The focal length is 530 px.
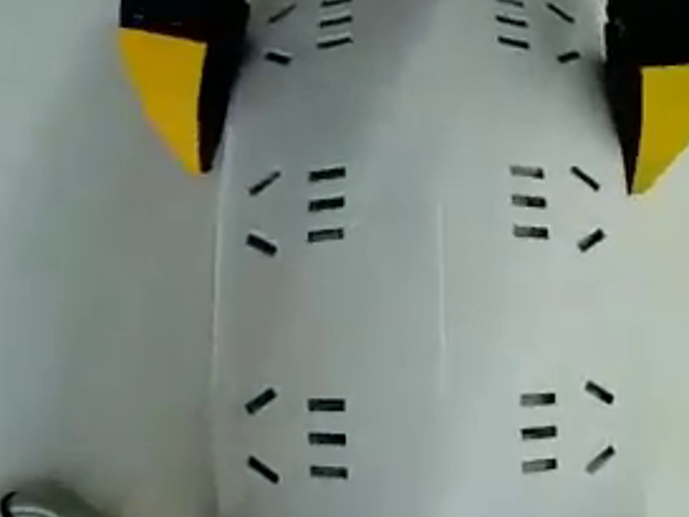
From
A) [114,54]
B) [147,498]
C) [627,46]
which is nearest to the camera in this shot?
[627,46]

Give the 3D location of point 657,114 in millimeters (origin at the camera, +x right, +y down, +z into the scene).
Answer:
(65, -33, 97)

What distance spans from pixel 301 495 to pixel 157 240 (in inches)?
3.15

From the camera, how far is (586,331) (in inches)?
3.98

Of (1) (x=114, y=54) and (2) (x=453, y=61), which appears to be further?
(1) (x=114, y=54)

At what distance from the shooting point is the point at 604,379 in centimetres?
9.9

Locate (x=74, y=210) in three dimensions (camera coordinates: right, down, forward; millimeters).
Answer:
(-83, -16, 148)

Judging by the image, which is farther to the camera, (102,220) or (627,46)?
(102,220)

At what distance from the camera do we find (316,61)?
11.8 cm

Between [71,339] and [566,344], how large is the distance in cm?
13.0

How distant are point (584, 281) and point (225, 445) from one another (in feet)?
0.27

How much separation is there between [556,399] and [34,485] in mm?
148

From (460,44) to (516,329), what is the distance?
0.213ft

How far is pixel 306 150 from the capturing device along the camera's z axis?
11.4 centimetres

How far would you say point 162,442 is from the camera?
12.9 centimetres

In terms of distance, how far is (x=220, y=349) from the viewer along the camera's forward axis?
113 mm

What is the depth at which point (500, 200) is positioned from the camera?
105 millimetres

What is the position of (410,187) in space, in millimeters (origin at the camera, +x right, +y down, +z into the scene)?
(13, -14, 107)

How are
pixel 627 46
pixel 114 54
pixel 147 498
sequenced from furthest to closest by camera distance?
pixel 114 54, pixel 147 498, pixel 627 46

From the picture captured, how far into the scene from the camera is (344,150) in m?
0.11

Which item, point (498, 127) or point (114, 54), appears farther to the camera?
point (114, 54)

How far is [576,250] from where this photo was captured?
0.10 meters

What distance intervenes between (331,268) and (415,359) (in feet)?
0.08
